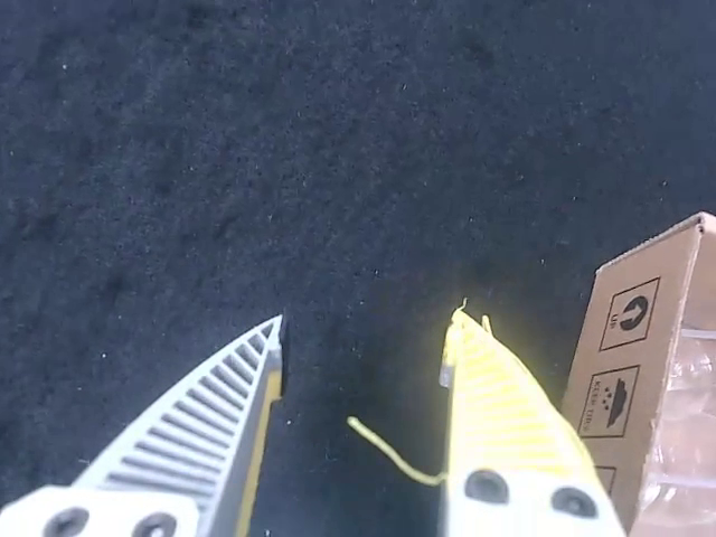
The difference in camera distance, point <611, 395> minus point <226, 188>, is -34 millimeters.
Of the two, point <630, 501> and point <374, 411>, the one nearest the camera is point <630, 501>.
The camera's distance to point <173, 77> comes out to 197 millimeters.
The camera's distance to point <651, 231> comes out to 208 millimeters.
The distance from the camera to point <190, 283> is 172 millimeters.
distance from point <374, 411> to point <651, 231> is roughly 137 millimeters
